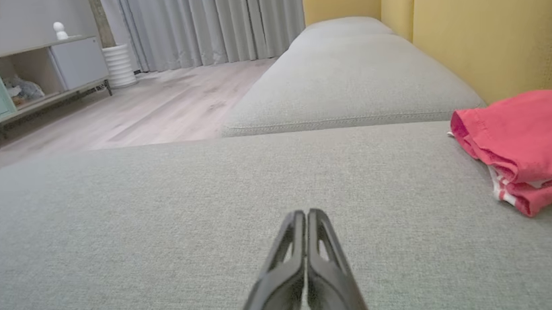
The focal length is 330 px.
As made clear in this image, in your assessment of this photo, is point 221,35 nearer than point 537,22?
No

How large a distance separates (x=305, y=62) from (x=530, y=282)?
904 millimetres

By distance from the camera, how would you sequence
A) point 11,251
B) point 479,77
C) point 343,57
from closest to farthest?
point 11,251 → point 479,77 → point 343,57

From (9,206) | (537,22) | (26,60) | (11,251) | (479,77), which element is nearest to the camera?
(11,251)

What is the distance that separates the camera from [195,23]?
12.112 feet

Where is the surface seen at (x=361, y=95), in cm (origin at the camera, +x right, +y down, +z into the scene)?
(17.1, -11.8, 66.7)

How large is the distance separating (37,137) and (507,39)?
96.63 inches

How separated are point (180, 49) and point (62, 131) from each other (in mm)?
1941

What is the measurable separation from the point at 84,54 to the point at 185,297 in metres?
3.015

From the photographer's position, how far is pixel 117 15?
3749mm

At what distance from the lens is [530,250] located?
197 mm

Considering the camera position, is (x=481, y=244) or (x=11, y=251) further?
(x=11, y=251)

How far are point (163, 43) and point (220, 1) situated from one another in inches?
30.93

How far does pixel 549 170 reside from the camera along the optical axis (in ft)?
0.725

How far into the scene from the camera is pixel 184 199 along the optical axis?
1.070 ft

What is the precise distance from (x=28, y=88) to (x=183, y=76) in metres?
1.301

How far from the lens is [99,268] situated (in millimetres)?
257

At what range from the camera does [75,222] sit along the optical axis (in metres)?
0.324

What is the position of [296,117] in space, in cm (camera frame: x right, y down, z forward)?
(4.0, -7.2, 65.1)

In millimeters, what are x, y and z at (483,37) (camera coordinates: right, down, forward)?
(438, -250, 692)

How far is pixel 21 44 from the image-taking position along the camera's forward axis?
2.578m

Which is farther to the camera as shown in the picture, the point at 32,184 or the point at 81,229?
the point at 32,184

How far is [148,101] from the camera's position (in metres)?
2.601
